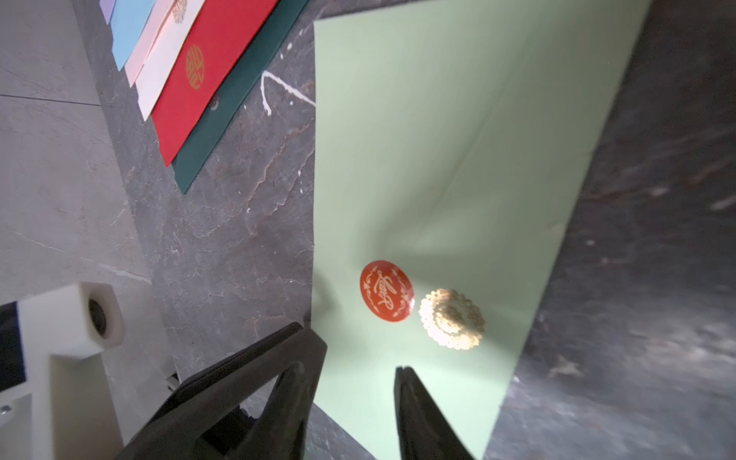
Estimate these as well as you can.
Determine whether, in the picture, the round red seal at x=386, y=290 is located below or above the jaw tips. The round red seal at x=386, y=290 appears above the jaw tips in the picture.
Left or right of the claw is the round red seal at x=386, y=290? The round red seal at x=386, y=290 lies to the gripper's right.
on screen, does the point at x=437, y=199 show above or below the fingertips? The point at x=437, y=199 appears above the fingertips in the frame.
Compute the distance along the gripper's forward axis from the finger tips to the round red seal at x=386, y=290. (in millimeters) In the gripper's forward direction, the gap from the tips to the round red seal at x=386, y=290 measures 39 millimeters.
